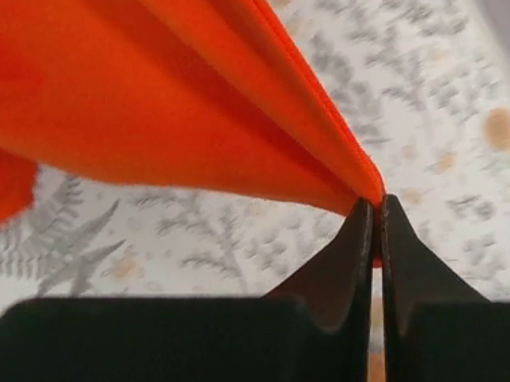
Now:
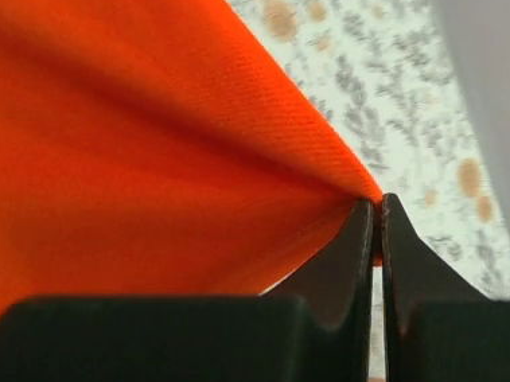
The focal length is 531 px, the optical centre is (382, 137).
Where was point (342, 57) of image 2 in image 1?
[317, 36]
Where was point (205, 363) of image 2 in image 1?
on the gripper
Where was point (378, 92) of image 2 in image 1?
[368, 62]
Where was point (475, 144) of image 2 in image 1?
[505, 91]
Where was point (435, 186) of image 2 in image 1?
[452, 147]
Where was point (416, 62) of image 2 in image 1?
[414, 18]
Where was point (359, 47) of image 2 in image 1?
[338, 20]
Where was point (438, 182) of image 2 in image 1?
[456, 142]
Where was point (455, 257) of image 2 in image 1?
[486, 216]
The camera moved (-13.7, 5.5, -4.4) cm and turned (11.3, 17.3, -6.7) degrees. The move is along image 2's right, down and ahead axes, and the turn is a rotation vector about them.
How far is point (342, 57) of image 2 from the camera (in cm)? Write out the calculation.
Match in image 1: (317, 36)
Lens distortion: small
Without the rotation = (317, 36) rotated by (-11.3, -17.3, 6.7) degrees = (153, 121)
Shift in x = 153 − 342 = -189 px
Pixels from centre = 153 − 382 = -229 px
Depth = (focal length × move right − pixels from centre × move ahead) ÷ shift = (531 × (-13.7) − (-229) × (-4.4)) ÷ (-189) = (-7274.7 − 1007.6) ÷ (-189) = -8282.3 ÷ (-189) = 43.8 cm
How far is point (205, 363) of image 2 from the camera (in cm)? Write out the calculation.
Match in image 1: it moves with the camera, so can't triangulate
Depth by eye ≈ 3.1 cm
